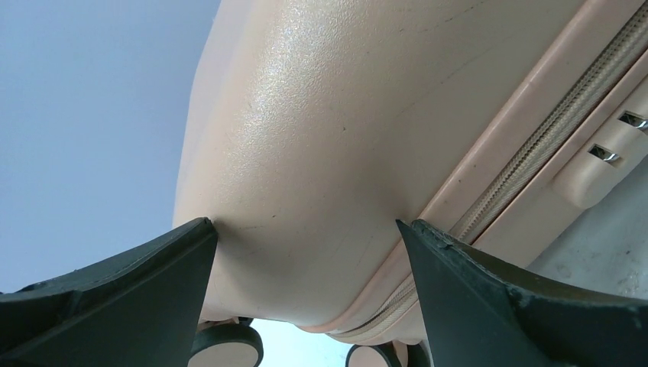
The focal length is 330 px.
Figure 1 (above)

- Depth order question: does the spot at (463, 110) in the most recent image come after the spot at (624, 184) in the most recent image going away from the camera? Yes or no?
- No.
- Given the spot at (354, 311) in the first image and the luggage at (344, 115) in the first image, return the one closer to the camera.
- The luggage at (344, 115) in the first image is the nearer one.
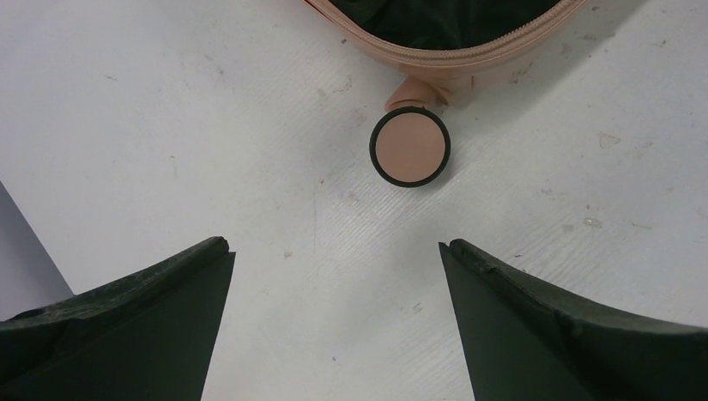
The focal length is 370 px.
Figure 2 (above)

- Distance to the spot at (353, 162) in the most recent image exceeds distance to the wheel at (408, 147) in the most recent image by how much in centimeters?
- About 6.4 centimeters further away.
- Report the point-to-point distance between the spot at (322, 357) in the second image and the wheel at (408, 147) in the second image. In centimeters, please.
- About 19.7 centimeters, straight-line.
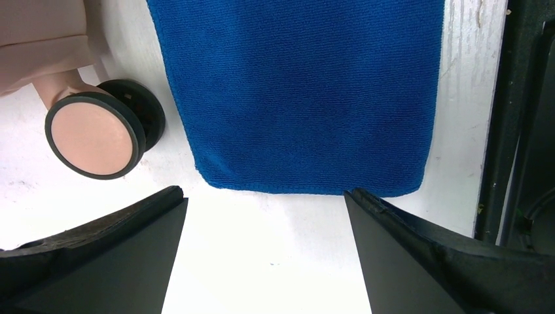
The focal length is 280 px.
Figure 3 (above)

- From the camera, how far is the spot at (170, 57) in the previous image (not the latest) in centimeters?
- 36.2 centimeters or so.
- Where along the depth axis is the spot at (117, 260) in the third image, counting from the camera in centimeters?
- Looks like 8.7 centimeters.
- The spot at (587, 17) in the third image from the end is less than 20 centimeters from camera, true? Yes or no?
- Yes.
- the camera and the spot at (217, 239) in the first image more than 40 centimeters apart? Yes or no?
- No.
